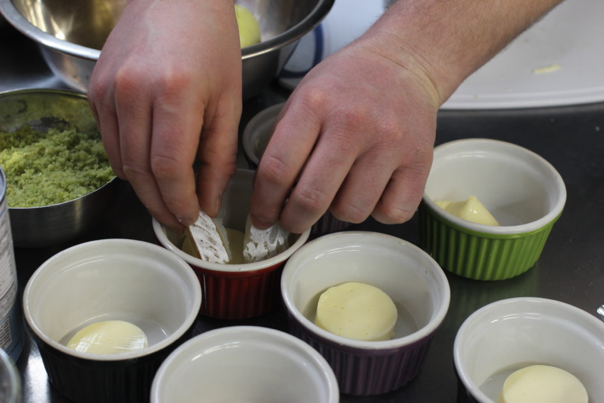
[request] How far apart, point to point, are the green ramekin at (485, 183) and the bowl rim at (120, 355), in inches?
[reply] In the real scene, the green ramekin at (485, 183) and the bowl rim at (120, 355) are separated by 11.2 inches, point to point.
[request] Let me know the depth of the pale yellow disc at (108, 337). (Unit: inches)
[reply] Relative to the camera, the pale yellow disc at (108, 337) sits at a depth of 20.8 inches.
[request] Set the gripper width for the green ramekin at (485, 183): how wide is it, in inches?
[reply] Measured across, the green ramekin at (485, 183) comes to 3.5 inches.
[request] Check the length of the bowl rim at (120, 355). (Unit: inches)
[reply] In real life, the bowl rim at (120, 355) is about 3.5 inches long.
[request] What length does the butter disc at (357, 311) have, in inches?
[reply] The span of the butter disc at (357, 311) along its longest direction is 1.7 inches.
[request] How long is the pale yellow disc at (108, 337) from one end to the other, in inches?
[reply] Physically, the pale yellow disc at (108, 337) is about 1.6 inches in length.
[request] What is the Euclidean distance between the pale yellow disc at (108, 337) and the butter disc at (357, 311), in inches?
[reply] Between the pale yellow disc at (108, 337) and the butter disc at (357, 311), the distance is 5.3 inches.
